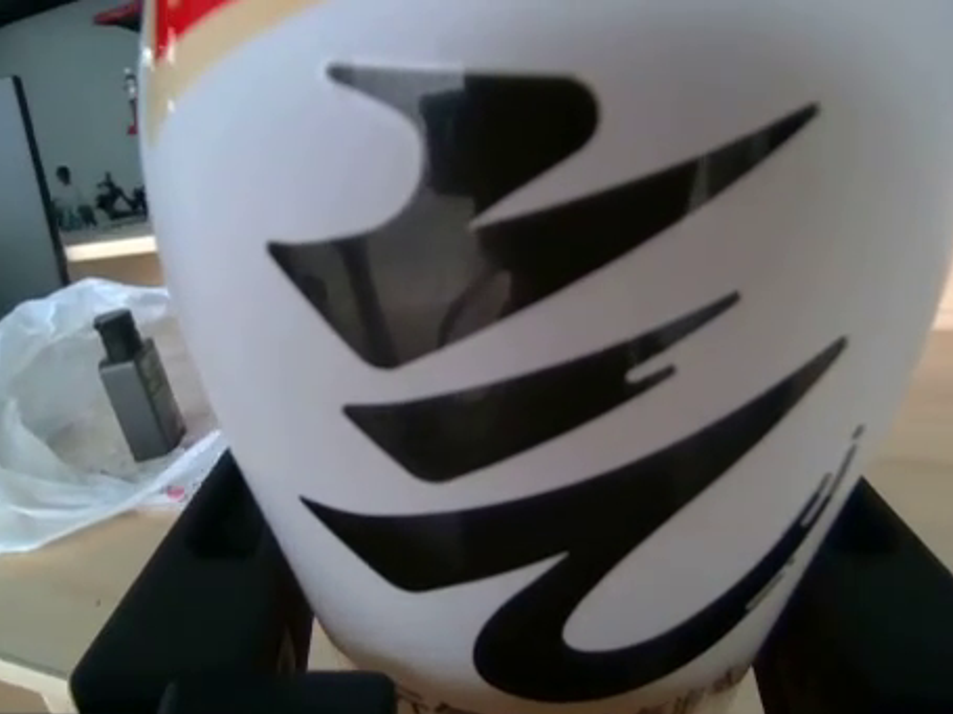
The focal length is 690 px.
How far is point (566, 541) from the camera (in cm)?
6.1
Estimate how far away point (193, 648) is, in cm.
6.9
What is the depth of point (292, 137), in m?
0.05
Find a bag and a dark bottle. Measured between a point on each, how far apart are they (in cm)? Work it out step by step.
Bag: at (53, 478), depth ≈ 60.6 cm
Dark bottle: at (130, 369), depth ≈ 61.8 cm
Gap across the image ≈ 11.6 cm
Depth gap = 61.8 − 60.6 = 1.2 cm
Distance = √(gap across the image² + depth gap²) = √(11.6² + 1.2²) = 11.7 cm
